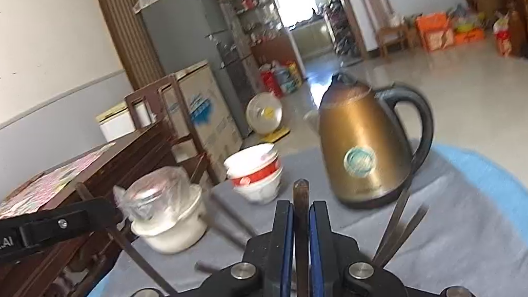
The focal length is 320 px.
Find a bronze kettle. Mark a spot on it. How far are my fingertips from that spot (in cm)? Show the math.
Where the fingertips would meet: at (299, 212), depth ≈ 12.9 cm
Bronze kettle: at (370, 160), depth ≈ 50.4 cm
Forward = object depth - fingertip depth = 50.4 - 12.9 = 37.5 cm
Right of the fingertips ≈ 11.8 cm
Down from the fingertips ≈ 2.1 cm
Straight-line distance = sqrt(forward^2 + right^2 + down^2) = sqrt(37.5^2 + 11.8^2 + 2.1^2) = 39.4 cm
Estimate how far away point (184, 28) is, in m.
2.831
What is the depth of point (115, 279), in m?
0.560
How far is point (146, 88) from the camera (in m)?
1.678
